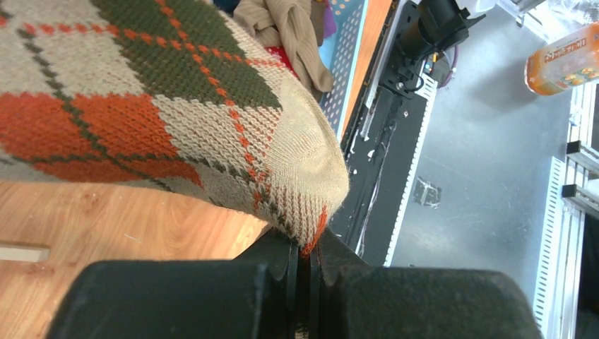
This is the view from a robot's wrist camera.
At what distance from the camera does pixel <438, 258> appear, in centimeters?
52.2
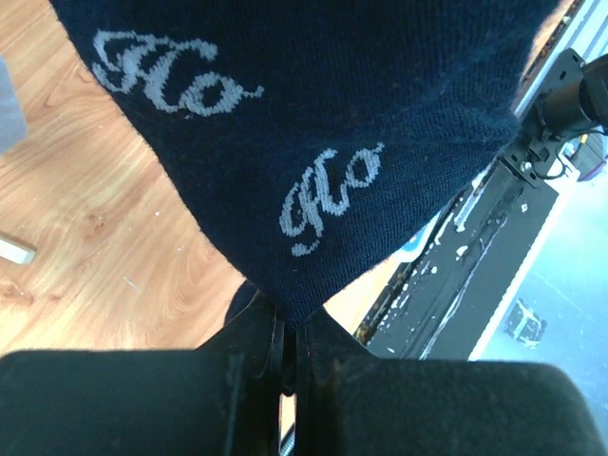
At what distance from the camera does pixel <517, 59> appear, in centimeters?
7.0
